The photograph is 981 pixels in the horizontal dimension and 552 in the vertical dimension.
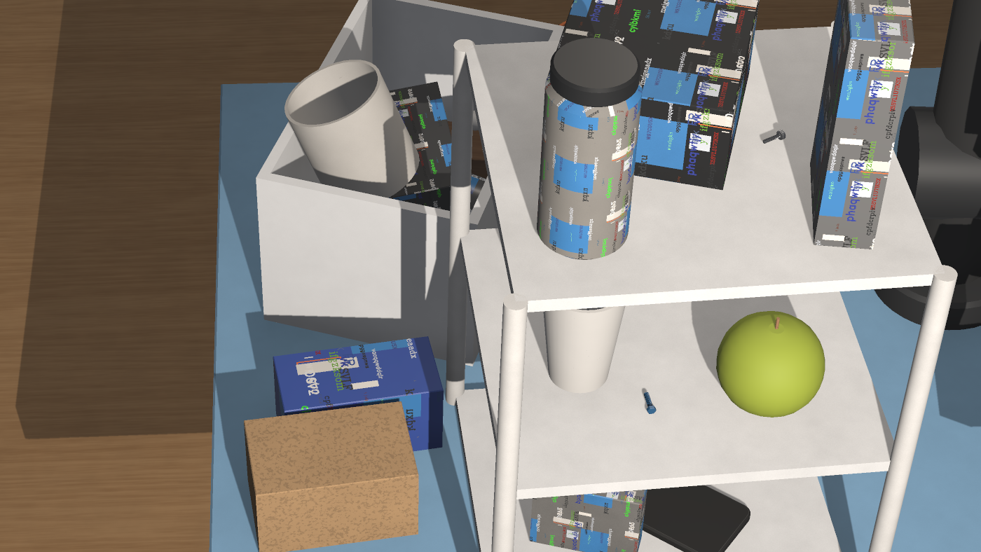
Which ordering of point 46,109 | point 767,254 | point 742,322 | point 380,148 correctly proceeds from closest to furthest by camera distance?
1. point 767,254
2. point 742,322
3. point 380,148
4. point 46,109

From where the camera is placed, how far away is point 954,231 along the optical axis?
1.930 m

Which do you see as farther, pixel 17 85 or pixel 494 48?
pixel 17 85

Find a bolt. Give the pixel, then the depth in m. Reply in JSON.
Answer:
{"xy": [778, 135], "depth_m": 1.555}

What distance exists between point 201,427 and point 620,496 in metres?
1.352

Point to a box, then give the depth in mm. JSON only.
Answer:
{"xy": [859, 119], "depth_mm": 1397}

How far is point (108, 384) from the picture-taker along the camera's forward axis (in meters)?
3.014

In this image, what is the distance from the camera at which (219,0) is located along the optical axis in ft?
12.160

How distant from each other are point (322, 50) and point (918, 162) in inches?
73.75

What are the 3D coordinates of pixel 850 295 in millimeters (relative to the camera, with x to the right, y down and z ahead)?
(339, 18, 2010)

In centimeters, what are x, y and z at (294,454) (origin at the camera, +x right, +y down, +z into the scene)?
(-16.0, 14.6, 173.8)

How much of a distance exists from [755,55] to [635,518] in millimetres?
382

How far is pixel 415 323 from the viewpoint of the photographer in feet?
6.265

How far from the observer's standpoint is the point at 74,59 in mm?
3570

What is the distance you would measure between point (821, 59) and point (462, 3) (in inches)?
84.05

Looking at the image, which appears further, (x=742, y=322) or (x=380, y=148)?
(x=380, y=148)

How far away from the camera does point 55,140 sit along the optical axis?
3410 millimetres

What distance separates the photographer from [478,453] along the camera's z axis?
72.13 inches

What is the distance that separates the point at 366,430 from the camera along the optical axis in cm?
176.1
